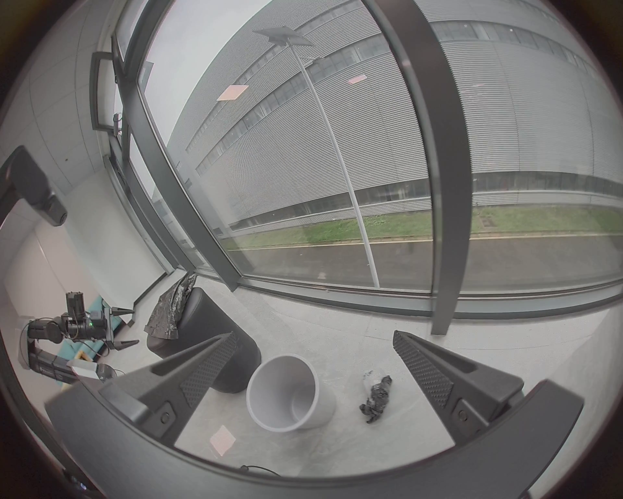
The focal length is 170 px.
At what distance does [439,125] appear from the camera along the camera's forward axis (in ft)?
0.637

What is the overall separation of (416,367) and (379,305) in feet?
2.293

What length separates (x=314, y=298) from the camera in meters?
0.895

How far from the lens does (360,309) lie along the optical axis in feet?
2.473

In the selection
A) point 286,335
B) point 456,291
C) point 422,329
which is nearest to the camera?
point 456,291

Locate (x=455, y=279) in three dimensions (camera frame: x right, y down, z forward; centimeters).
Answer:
(37.8, 7.5, 35.0)

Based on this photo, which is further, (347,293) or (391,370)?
(347,293)

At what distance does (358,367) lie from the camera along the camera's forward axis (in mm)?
552

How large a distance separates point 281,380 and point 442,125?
0.789m

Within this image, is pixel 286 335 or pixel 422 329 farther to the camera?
pixel 286 335

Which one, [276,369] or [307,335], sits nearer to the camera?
[276,369]

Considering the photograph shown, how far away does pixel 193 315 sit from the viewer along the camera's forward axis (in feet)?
1.495

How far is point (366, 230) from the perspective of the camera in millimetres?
595

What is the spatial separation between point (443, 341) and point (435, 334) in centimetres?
4.3

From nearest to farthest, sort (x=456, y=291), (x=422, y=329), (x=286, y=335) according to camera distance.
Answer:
(x=456, y=291)
(x=422, y=329)
(x=286, y=335)

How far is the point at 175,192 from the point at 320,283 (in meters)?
1.135

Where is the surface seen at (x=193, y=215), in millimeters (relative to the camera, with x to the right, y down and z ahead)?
(-835, -251, 1033)

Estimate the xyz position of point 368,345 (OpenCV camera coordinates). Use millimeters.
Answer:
(234, 384, 606)

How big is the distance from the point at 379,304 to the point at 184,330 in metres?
0.755

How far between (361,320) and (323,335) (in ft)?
0.630

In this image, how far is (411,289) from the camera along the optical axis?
658 millimetres

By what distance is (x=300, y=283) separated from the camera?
101.3 centimetres

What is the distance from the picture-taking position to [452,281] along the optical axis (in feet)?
1.172
